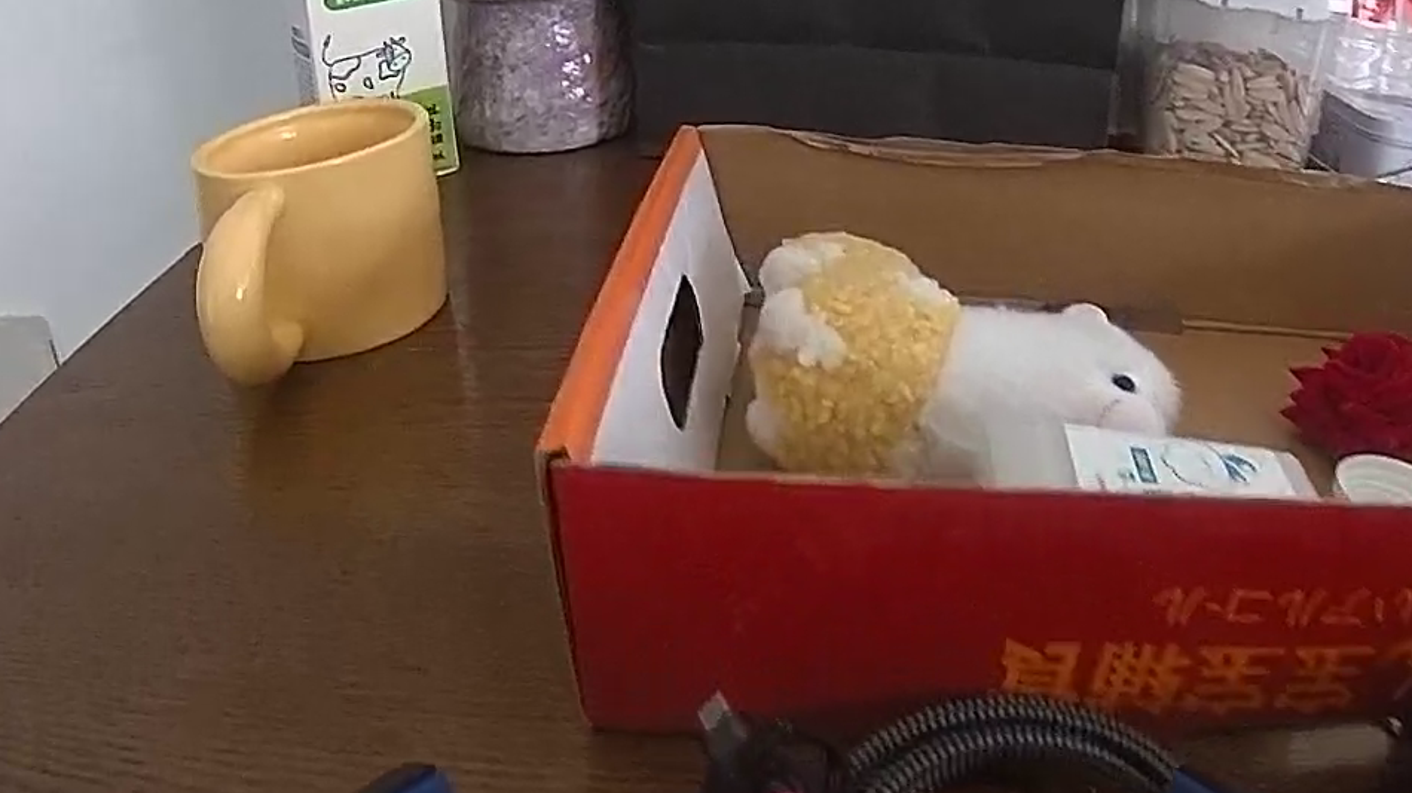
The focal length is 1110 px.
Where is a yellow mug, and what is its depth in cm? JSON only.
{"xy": [315, 202], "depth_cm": 35.0}
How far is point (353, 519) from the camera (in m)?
0.306
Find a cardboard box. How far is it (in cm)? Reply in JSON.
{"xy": [705, 570], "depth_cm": 21.0}
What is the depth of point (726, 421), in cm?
34.2
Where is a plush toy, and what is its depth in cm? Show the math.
Position in the image: (870, 370)
Opposite edges: (749, 350), (1165, 368)
Apparent size = √((1165 − 749)² + (368 − 350)²) = 416 px
Physical size ≈ 11.6 cm
Distance = focal length × physical size / apparent size = 1110 × 11.6 / 416 = 31.0 cm
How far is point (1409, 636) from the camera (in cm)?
21.7
